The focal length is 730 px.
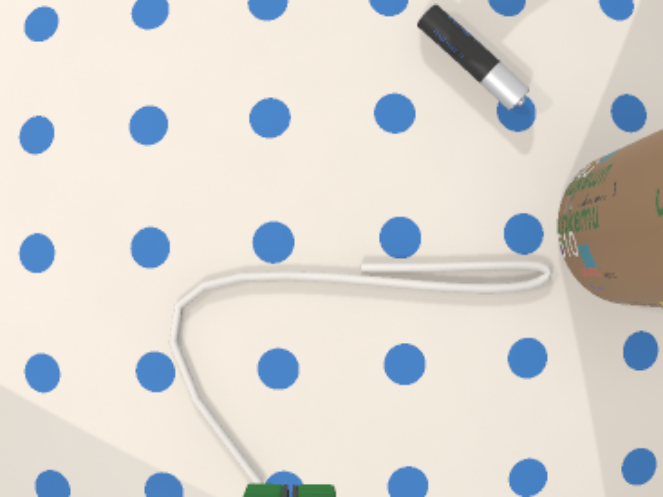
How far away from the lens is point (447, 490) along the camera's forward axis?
0.796 feet

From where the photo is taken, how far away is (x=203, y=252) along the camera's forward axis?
24.7cm

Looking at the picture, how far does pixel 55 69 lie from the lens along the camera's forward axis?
9.86 inches

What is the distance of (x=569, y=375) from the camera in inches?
9.60

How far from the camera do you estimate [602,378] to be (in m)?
0.244

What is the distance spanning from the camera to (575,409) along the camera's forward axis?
0.243 metres

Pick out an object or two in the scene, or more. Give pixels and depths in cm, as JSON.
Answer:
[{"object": "battery", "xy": [474, 56], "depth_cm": 23.9}]

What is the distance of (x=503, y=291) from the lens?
243mm

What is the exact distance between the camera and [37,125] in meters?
0.250
